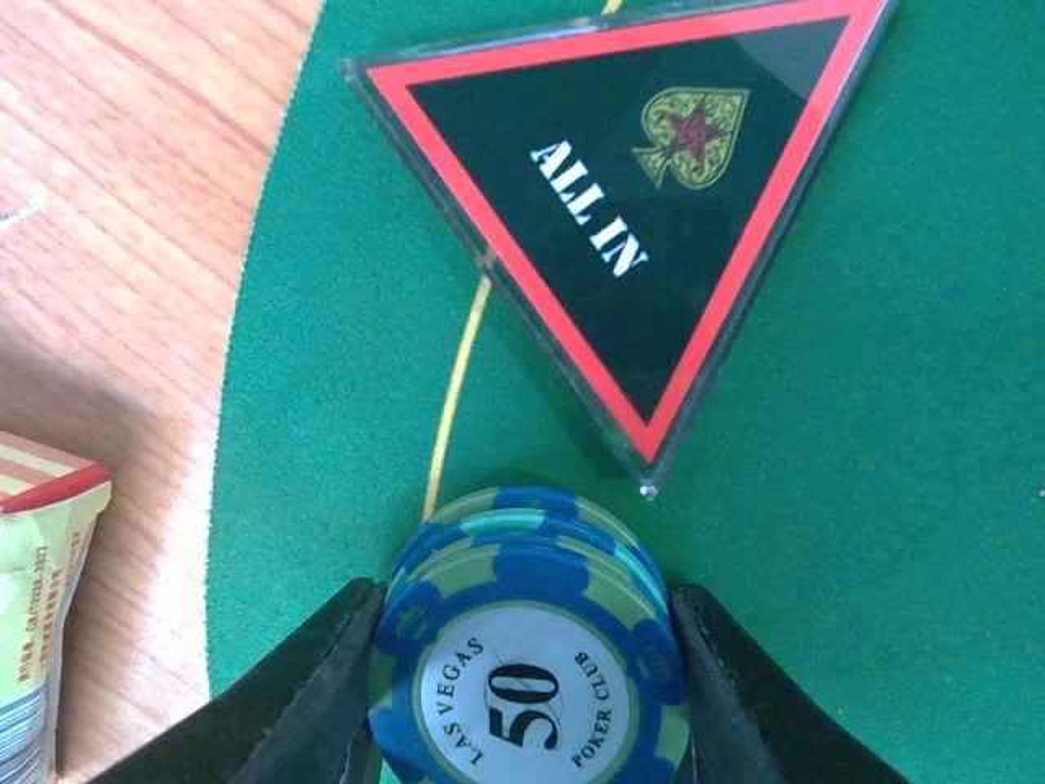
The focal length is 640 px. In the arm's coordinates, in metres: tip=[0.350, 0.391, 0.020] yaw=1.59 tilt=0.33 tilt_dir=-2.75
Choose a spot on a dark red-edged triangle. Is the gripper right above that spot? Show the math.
Dark red-edged triangle: at (418, 85)
Where the gripper would land: (530, 617)
Gap right in the picture ≈ -0.014 m
Gap up in the picture ≈ 0.072 m
Picture right, in the arm's axes = (cos(yaw), sin(yaw)) = (cos(1.59), sin(1.59)) = (-0.019, 1.000)
Picture up, in the arm's axes = (-sin(yaw), cos(yaw)) = (-1.000, -0.019)
Move = gap right × picture right + gap up × picture up = -0.014 × (-0.019, 1.000) + 0.072 × (-1.000, -0.019) = (-0.072, -0.015) m
Target = tip + move = (0.350, 0.391) + (-0.072, -0.015) = (0.278, 0.376) m
Length of the move = √((-0.072)² + (-0.015)²) = 0.074 m
Lined up (within 0.02 m)? 0.074 ≥ 0.02, so no
